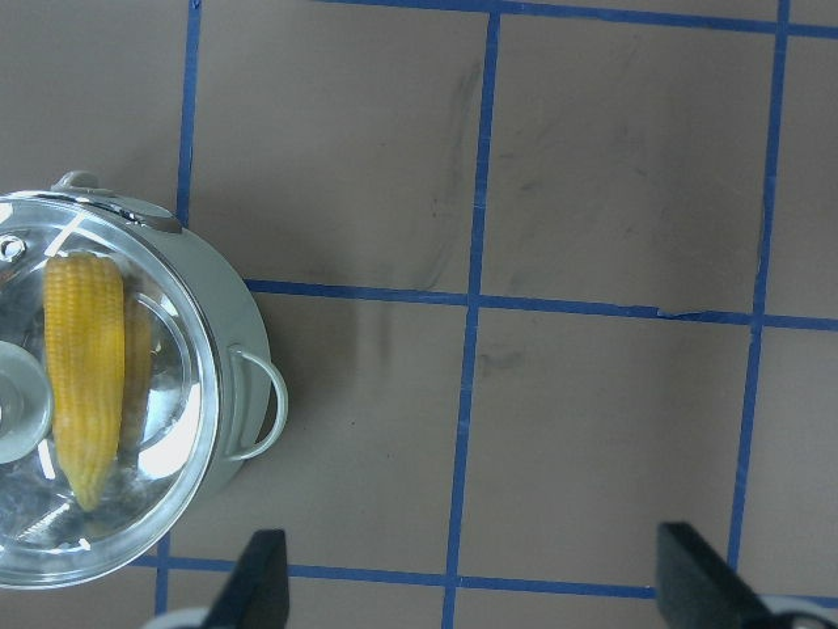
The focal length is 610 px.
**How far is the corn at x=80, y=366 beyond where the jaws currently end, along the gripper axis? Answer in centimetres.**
23.9 centimetres

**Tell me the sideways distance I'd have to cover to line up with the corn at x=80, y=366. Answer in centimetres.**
left: 23.7 centimetres

